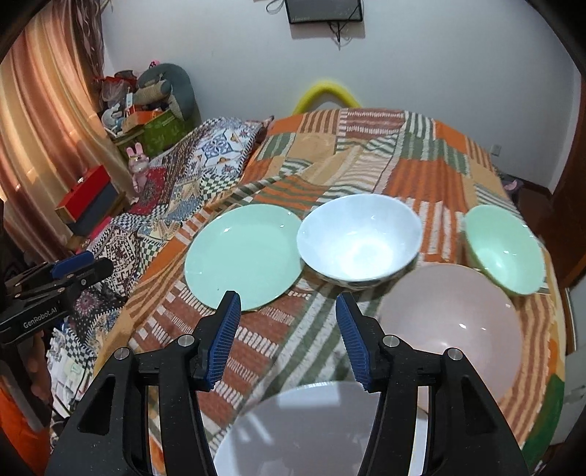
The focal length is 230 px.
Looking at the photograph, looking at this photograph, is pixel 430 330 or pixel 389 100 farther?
pixel 389 100

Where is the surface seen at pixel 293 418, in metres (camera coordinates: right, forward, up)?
(0.006, 0.153, -0.152)

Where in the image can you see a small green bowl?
(504, 247)

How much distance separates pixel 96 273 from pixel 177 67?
5.238 ft

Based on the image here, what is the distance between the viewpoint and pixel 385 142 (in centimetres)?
48.2

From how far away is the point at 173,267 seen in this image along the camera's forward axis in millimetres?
343

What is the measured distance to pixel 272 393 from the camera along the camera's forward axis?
7.30 inches

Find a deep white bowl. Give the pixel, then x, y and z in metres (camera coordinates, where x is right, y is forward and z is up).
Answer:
(359,240), at (0.095, 0.287, 0.004)

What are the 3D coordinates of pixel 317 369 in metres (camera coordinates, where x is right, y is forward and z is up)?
(0.029, 0.190, -0.120)

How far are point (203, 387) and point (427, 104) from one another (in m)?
1.559

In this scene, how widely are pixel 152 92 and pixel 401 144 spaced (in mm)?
1535

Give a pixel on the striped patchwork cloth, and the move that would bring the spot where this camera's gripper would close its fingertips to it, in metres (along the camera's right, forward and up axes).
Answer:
[432,171], offset (0.294, 0.243, 0.181)

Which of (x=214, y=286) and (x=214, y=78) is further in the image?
(x=214, y=78)

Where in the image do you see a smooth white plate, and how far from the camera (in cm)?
[300,435], 14.5 cm

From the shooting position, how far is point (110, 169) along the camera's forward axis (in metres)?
1.151

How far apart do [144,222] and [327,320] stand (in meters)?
0.621

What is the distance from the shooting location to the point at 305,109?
4.027 feet

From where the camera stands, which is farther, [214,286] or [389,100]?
[389,100]

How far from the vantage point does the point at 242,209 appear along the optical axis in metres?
0.367

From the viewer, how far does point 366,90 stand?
3.447ft

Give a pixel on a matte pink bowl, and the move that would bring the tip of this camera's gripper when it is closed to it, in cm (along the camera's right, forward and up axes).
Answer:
(452,323), offset (17.1, 4.8, -4.7)

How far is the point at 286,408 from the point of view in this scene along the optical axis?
15.9 centimetres
